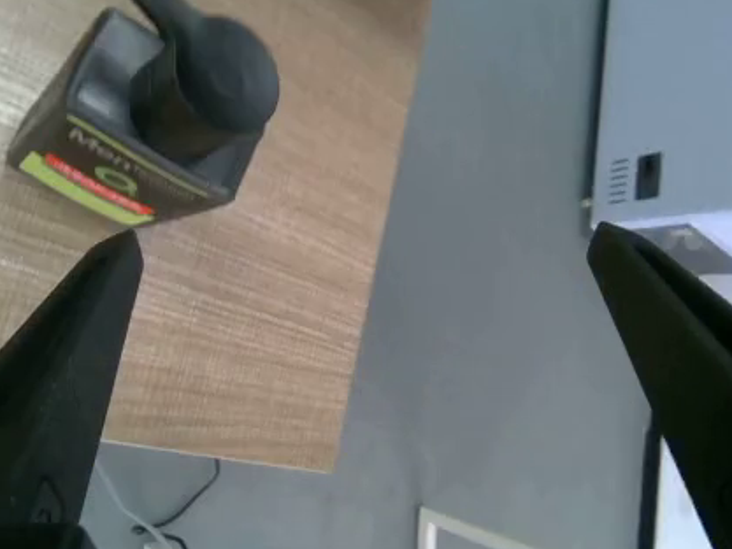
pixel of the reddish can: Not found.
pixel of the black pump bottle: (153, 120)
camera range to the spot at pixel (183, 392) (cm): 29.2
